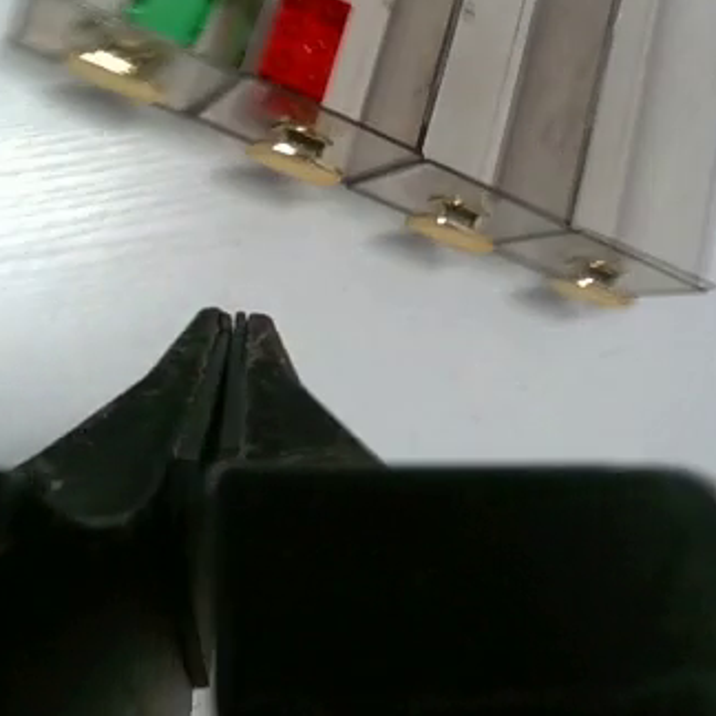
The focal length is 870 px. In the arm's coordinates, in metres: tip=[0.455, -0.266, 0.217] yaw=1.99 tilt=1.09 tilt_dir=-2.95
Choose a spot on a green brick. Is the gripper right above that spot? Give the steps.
Green brick: at (175, 3)
Where the gripper would land: (41, 352)
Gap right in the image: about 0.035 m
Gap up in the image: about 0.129 m
Image right, in the arm's axes = (cos(yaw), sin(yaw)) = (cos(1.99), sin(1.99)) = (-0.407, 0.913)
Image up, in the arm's axes = (-sin(yaw), cos(yaw)) = (-0.913, -0.407)
Move = gap right * image right + gap up * image up = 0.035 * (-0.407, 0.913) + 0.129 * (-0.913, -0.407) = (-0.132, -0.021) m
Target = tip + move = (0.455, -0.266) + (-0.132, -0.021) = (0.323, -0.287) m
Distance to move = sqrt((-0.132)^2 + (-0.021)^2) = 0.134 m
Lined up (within 0.02 m)? 0.134 >= 0.02, so no
